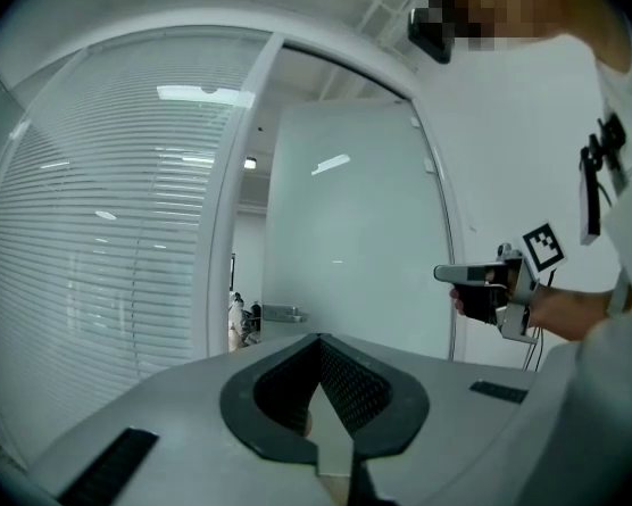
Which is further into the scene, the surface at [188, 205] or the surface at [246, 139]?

surface at [246, 139]

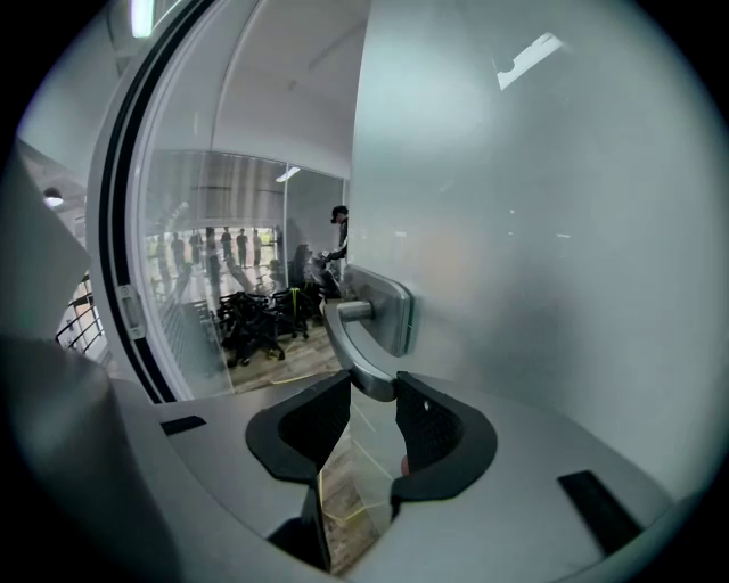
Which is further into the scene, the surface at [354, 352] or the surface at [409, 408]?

surface at [354, 352]

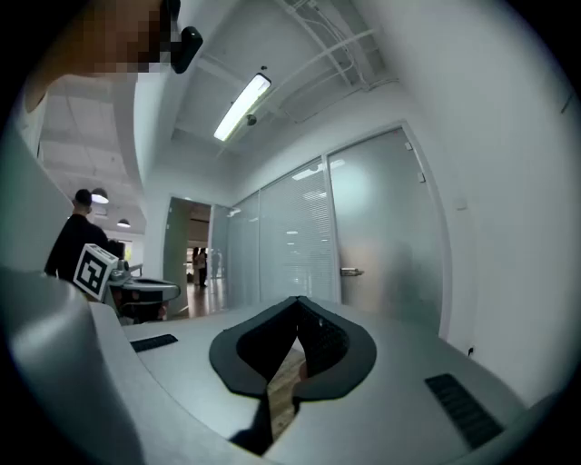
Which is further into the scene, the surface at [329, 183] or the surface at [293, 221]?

surface at [293, 221]

